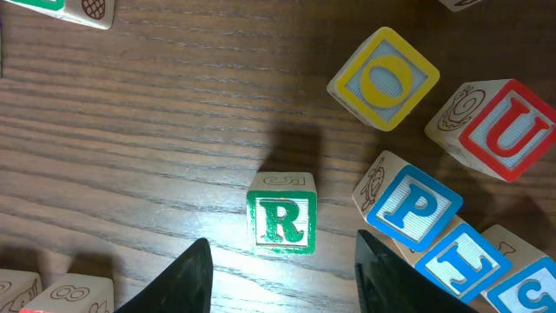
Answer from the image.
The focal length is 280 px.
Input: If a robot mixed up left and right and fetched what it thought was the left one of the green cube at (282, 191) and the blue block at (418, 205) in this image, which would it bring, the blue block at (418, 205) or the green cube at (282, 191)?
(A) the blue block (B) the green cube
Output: A
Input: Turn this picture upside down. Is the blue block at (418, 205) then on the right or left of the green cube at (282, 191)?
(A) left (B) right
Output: A
